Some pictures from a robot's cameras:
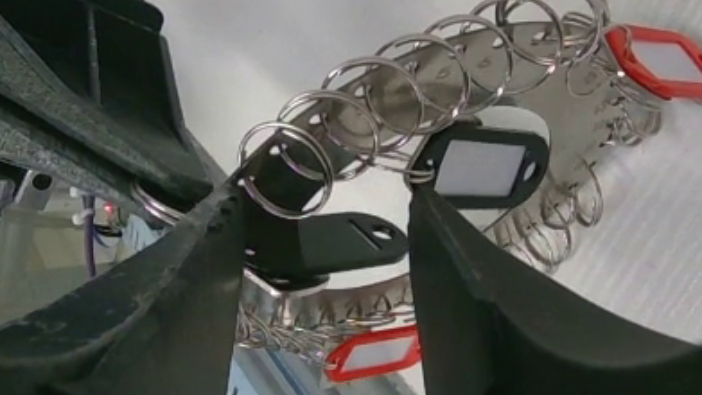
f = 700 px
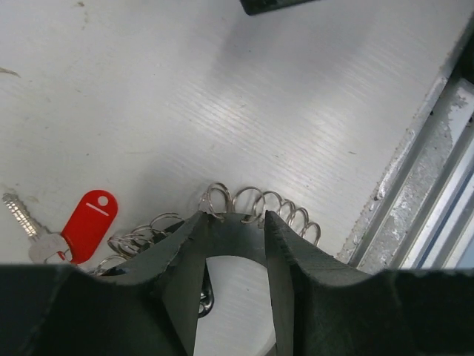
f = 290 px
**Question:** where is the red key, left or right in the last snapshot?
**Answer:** left

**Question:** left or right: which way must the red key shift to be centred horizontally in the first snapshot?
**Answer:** left

